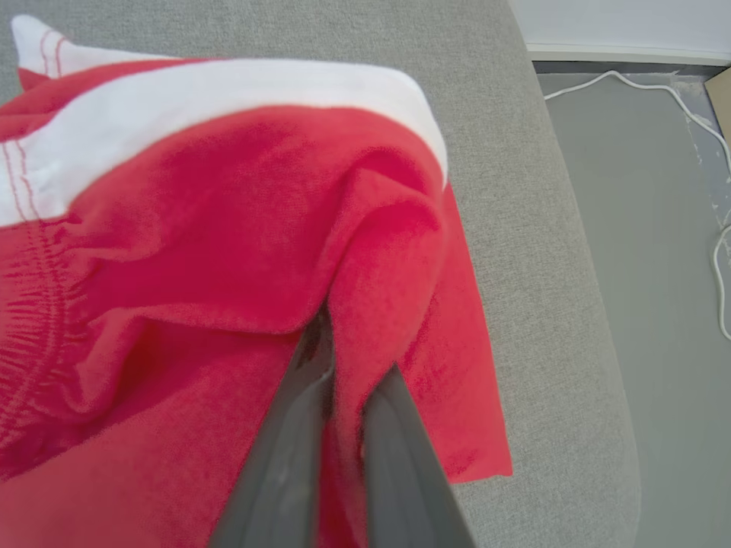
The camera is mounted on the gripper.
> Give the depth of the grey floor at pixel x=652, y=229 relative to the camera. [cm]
69.1 cm
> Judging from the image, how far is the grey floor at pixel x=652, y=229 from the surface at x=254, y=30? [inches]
30.1 in
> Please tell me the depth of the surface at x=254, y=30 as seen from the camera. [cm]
21.1 cm
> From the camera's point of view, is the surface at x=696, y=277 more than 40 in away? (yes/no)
No
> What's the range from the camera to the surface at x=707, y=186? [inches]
29.0 in
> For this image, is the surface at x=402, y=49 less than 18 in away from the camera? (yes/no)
Yes
